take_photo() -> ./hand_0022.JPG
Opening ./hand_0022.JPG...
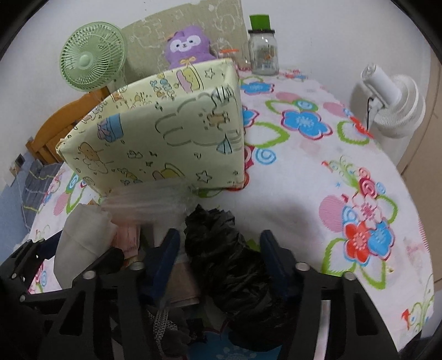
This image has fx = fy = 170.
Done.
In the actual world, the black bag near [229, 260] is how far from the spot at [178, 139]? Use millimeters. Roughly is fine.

about 89 millimeters

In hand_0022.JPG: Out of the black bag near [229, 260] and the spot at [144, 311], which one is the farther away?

the black bag near [229, 260]

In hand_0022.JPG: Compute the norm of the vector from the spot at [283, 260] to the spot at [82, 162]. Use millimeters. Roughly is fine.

about 198 millimeters

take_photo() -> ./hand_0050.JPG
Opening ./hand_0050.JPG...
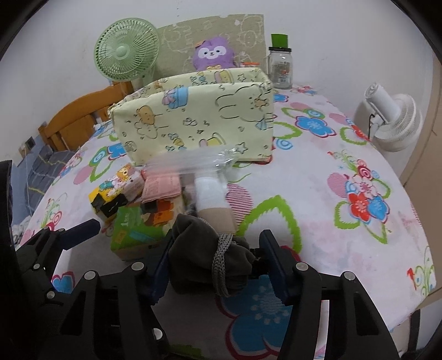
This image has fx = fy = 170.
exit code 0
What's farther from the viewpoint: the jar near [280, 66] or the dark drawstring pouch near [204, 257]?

the jar

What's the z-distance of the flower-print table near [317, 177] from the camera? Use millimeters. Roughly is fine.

about 178 millimeters

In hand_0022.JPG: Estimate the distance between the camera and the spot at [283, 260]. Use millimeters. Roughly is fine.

about 78 millimeters

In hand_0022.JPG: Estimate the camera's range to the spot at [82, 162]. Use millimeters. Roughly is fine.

about 135 millimeters

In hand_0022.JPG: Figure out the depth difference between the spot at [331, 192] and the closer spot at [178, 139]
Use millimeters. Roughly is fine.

about 27 millimeters

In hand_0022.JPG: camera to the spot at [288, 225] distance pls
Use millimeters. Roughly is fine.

about 134 millimeters

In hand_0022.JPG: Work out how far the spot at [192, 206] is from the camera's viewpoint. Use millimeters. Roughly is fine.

about 152 millimeters

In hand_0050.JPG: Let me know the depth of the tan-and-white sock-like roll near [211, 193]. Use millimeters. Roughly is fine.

about 162 millimeters

